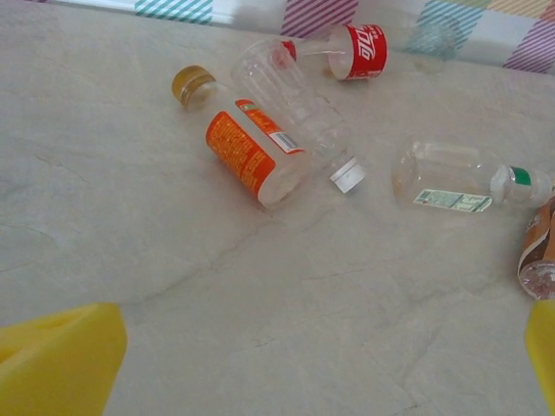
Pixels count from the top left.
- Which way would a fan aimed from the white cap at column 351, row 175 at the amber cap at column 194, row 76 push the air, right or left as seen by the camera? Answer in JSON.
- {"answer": "left"}
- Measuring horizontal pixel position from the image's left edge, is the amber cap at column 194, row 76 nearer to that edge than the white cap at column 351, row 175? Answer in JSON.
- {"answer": "yes"}
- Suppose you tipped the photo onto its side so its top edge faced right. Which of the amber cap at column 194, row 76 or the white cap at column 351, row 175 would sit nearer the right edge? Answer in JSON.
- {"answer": "the amber cap"}
